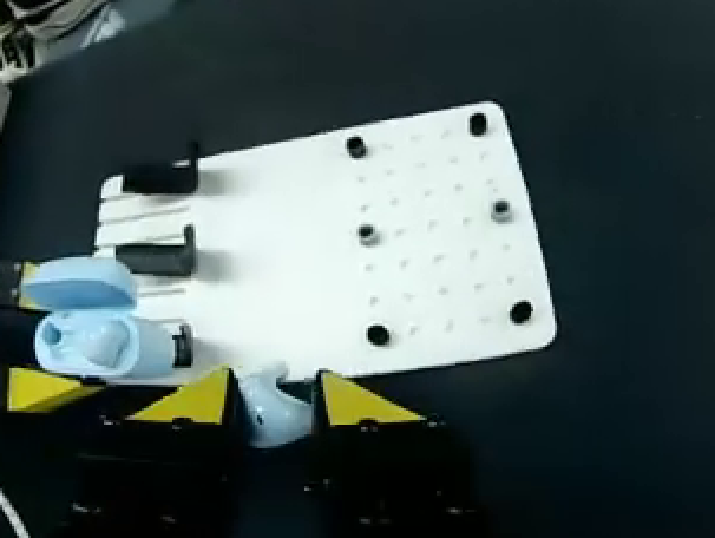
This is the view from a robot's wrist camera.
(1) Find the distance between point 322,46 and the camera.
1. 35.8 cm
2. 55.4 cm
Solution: 1.
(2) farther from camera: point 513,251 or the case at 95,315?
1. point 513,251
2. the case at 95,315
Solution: 1.
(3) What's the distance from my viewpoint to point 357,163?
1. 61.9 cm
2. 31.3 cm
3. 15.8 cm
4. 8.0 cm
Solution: 2.
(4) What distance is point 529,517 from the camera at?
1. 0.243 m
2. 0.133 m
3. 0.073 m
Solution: 1.
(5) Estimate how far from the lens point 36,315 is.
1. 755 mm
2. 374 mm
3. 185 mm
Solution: 3.
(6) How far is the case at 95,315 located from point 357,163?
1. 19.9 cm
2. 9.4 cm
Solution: 1.
